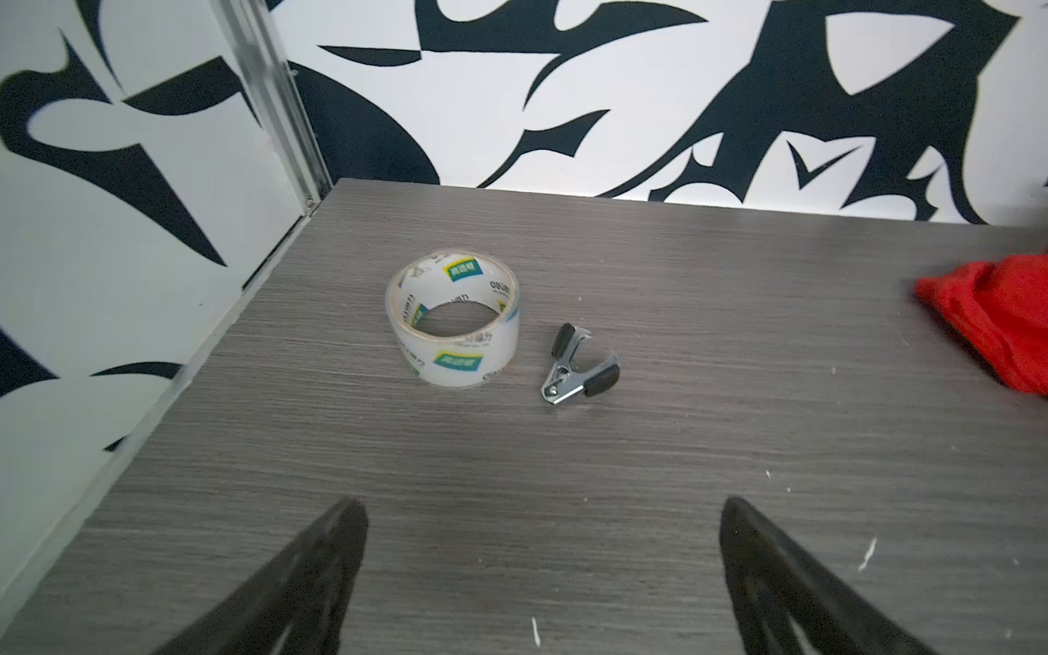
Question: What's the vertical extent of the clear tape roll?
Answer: Its top is 50 mm up.

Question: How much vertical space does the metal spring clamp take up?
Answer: Its top is 27 mm up.

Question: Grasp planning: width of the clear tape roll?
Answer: 83 mm, roughly.

